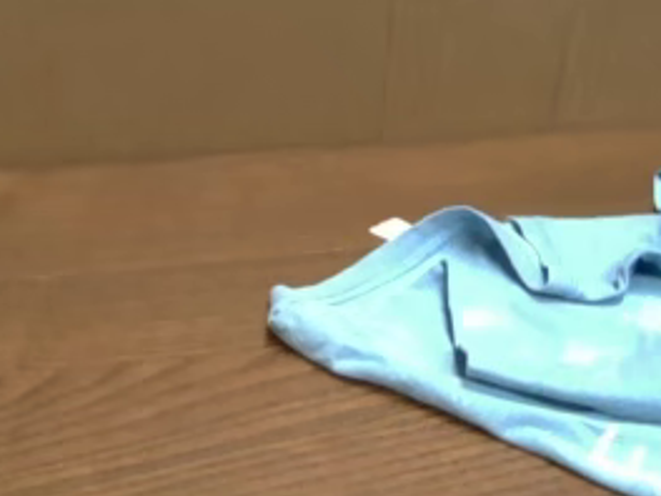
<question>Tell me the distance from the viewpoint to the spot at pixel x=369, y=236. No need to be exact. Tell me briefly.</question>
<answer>I'd say 518 millimeters.</answer>
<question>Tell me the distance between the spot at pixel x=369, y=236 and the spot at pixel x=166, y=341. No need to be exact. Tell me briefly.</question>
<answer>Around 162 millimeters, point to point.</answer>
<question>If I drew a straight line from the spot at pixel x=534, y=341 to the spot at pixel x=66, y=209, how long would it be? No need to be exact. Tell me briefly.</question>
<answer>Roughly 305 millimeters.</answer>
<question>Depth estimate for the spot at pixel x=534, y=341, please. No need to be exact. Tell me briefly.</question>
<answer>Approximately 419 millimeters.</answer>
